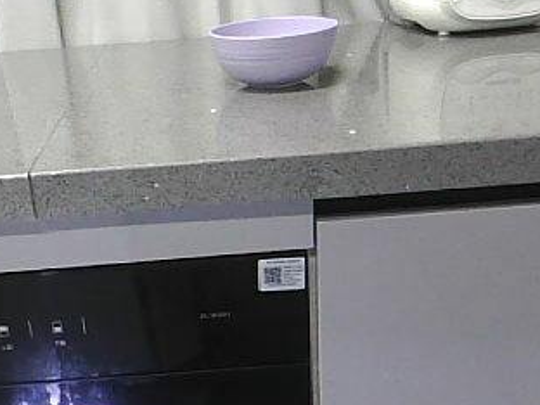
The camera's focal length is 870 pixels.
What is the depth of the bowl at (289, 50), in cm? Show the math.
True size ≈ 11.5 cm
Opposite edges: (217, 56), (330, 48)
Apparent size = √((330 - 217)² + (56 - 48)²) = 113 px
Depth = focal length × true size / apparent size = 870 × 11.5 / 113 = 88.5 cm
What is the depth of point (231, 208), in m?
0.715
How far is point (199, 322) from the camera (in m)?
0.766
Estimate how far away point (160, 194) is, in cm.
69.6
